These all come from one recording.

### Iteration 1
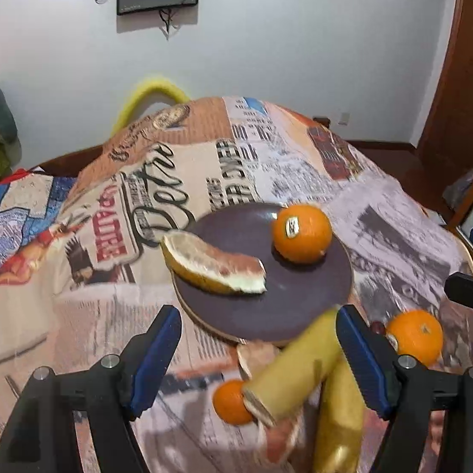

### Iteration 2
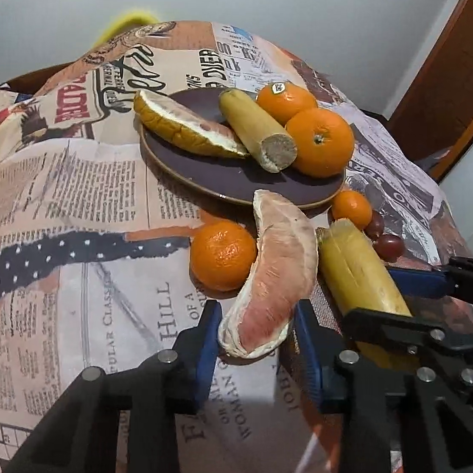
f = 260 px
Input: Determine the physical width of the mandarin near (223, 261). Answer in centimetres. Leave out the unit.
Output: 3.3
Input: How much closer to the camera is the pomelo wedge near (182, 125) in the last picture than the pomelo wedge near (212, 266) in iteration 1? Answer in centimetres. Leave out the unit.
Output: 6.9
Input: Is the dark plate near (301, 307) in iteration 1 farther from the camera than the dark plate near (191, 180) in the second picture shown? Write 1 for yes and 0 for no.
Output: 1
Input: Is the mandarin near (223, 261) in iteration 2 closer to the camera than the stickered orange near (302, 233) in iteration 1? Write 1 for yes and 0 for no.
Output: 1
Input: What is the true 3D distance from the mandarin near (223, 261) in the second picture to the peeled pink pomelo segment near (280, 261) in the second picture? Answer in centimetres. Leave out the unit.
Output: 2.9
